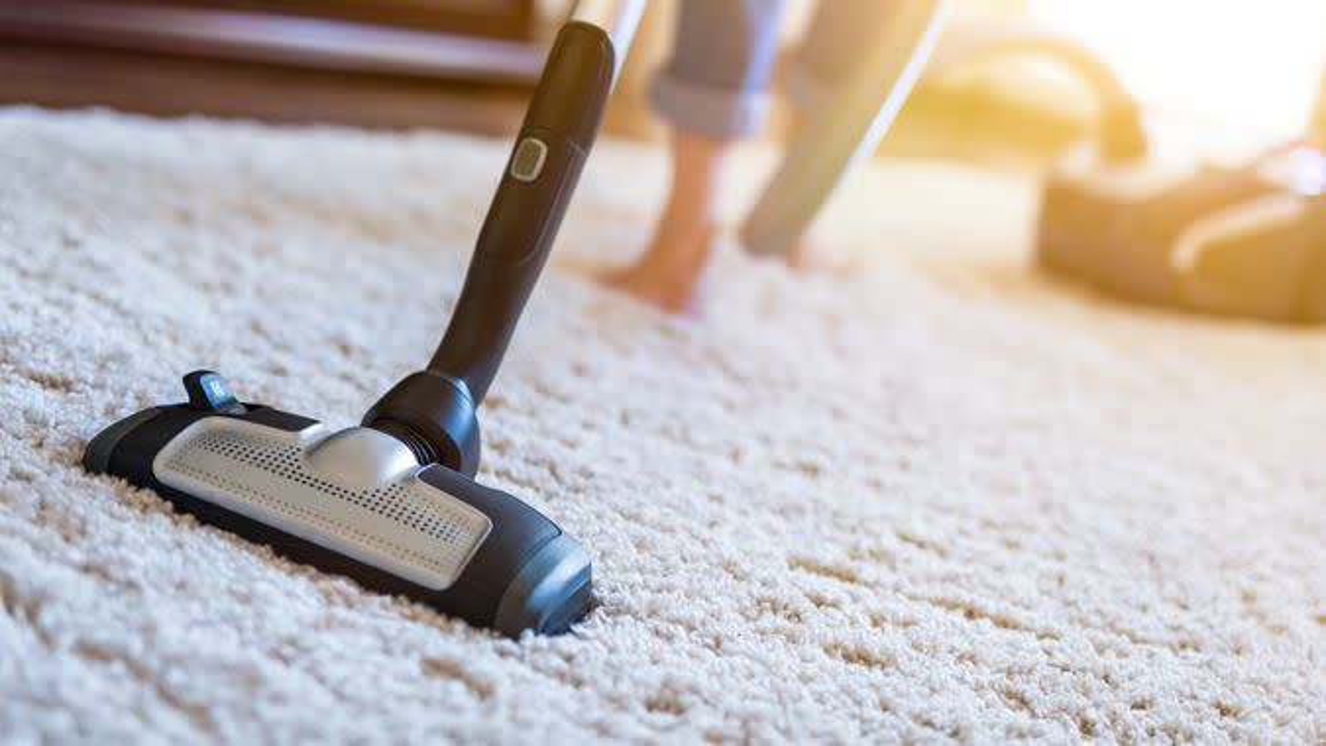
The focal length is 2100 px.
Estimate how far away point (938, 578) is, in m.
1.214
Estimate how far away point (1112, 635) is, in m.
1.186
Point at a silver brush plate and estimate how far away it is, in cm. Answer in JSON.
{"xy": [329, 491], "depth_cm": 107.1}
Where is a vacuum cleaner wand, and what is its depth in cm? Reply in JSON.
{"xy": [505, 254], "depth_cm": 116.9}
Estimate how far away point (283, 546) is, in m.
1.075
